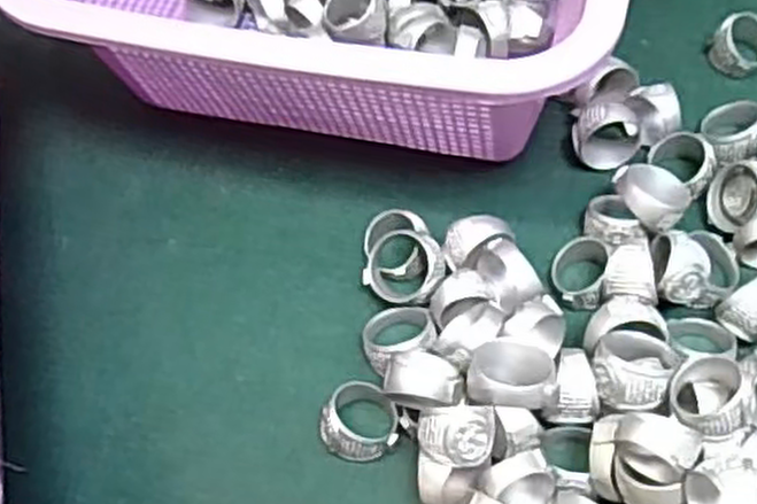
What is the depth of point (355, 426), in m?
0.299
